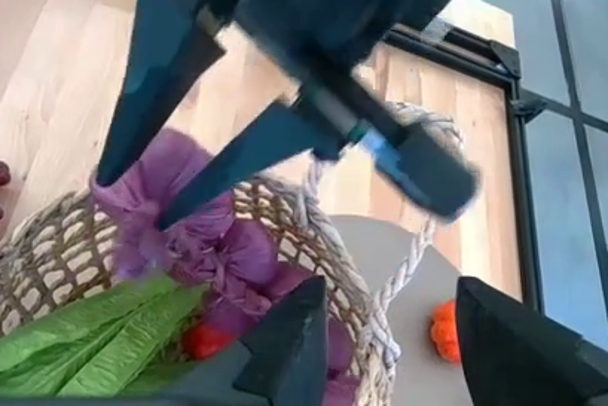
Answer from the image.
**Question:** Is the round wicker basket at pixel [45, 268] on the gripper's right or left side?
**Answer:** left

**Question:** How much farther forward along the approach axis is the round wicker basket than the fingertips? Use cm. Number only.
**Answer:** 19.3

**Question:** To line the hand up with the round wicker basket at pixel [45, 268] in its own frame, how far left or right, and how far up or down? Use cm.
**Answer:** left 20.6 / down 8.6

